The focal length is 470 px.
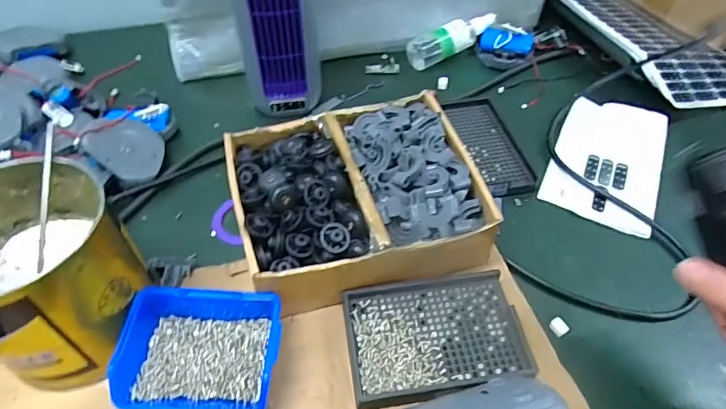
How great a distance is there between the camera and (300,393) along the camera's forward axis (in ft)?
1.156

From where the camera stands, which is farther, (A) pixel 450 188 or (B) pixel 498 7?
(B) pixel 498 7

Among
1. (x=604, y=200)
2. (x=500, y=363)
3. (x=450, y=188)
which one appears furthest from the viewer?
(x=604, y=200)

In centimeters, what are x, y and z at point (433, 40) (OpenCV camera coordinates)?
(9.0, -21.1, 60.0)

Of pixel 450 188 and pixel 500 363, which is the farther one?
pixel 450 188

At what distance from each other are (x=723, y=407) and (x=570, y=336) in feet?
0.383

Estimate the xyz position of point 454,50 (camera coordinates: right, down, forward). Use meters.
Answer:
(0.120, -0.201, 0.610)

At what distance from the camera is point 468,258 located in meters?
0.412

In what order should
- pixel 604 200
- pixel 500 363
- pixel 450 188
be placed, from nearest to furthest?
pixel 500 363
pixel 450 188
pixel 604 200

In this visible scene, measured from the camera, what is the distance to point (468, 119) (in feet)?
1.760

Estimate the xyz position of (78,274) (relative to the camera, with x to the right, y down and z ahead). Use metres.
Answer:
(-0.188, 0.046, 0.308)

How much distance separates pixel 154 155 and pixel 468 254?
332 mm

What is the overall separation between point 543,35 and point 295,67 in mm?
351

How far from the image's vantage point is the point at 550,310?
396 mm

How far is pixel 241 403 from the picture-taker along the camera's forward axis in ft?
1.100

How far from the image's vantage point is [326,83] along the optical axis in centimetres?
59.7

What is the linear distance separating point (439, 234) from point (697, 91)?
1.372 feet

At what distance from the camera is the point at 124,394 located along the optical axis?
32.4cm

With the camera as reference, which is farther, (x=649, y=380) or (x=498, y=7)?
(x=498, y=7)

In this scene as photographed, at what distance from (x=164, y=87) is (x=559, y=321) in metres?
0.520

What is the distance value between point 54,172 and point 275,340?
0.204 m

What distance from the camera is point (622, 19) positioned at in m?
0.624

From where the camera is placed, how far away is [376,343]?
1.188 feet
